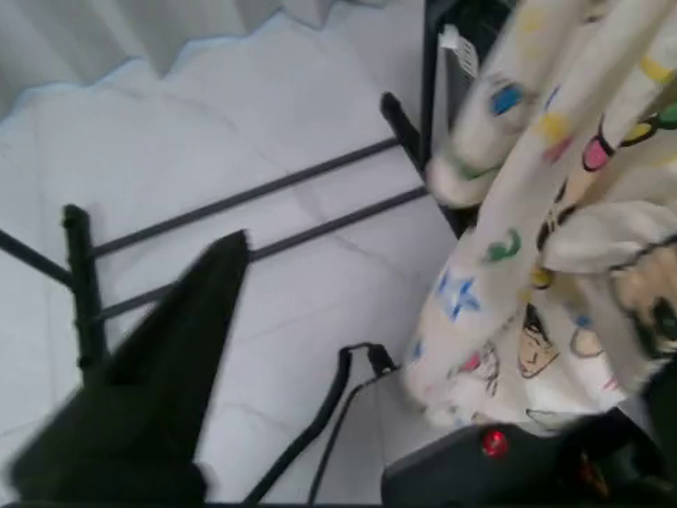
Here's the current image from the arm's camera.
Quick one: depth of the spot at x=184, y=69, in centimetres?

118.8 centimetres.

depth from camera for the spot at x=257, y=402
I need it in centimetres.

The spot at x=257, y=402 sits about 78.1 centimetres away.

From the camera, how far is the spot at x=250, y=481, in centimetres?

Depth: 72.3 centimetres.

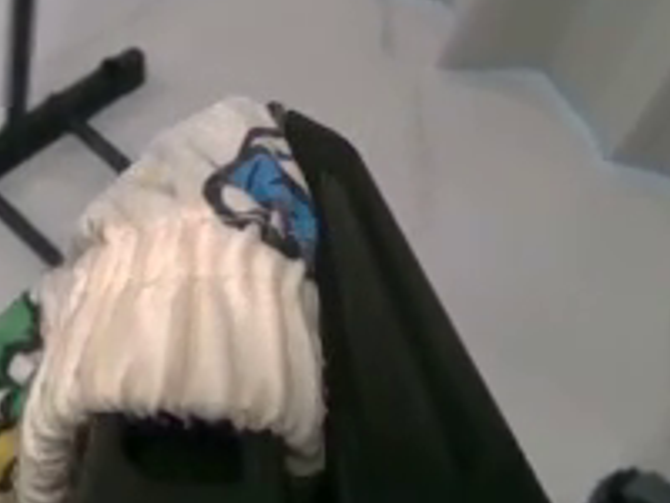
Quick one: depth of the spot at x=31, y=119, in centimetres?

116.4 centimetres.

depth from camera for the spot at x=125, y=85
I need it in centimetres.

The spot at x=125, y=85 sits about 126.6 centimetres away.

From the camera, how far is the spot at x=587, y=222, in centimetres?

Depth: 137.6 centimetres.

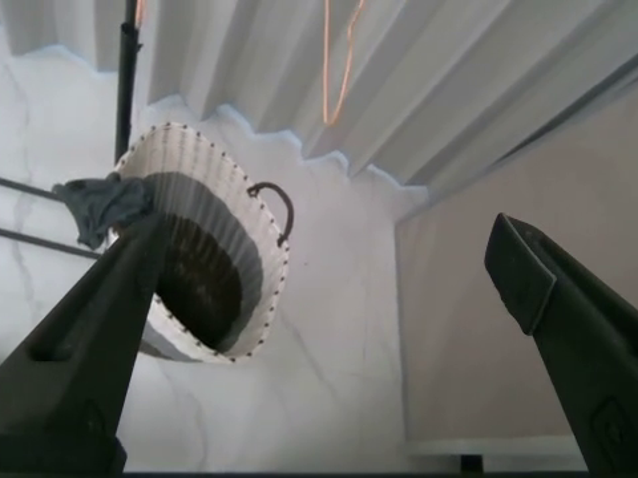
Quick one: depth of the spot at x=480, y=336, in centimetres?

120.8 centimetres.

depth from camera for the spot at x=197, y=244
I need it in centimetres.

The spot at x=197, y=244 sits about 117.6 centimetres away.

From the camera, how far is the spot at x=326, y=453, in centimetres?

Depth: 121.3 centimetres.

